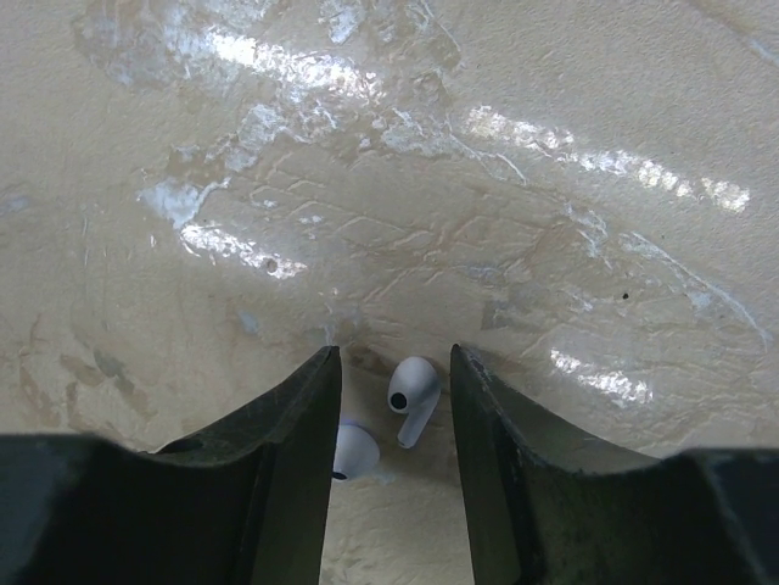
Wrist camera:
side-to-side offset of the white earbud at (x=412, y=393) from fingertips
Right: 0.5cm.
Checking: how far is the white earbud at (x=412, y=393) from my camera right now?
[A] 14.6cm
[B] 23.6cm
[A]
